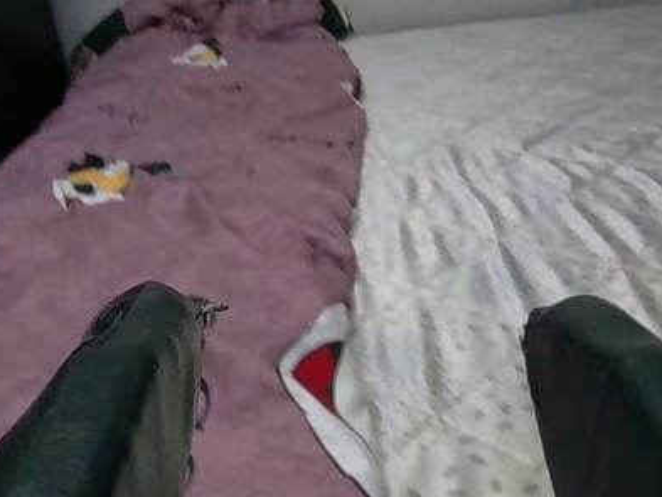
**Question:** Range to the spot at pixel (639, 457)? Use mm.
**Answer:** 68

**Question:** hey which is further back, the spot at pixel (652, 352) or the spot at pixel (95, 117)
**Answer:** spot at pixel (95, 117)

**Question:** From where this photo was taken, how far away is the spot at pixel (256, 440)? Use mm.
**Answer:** 301

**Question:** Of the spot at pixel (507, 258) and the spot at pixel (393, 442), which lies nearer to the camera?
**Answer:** spot at pixel (393, 442)

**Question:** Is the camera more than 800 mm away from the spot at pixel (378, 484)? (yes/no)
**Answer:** no

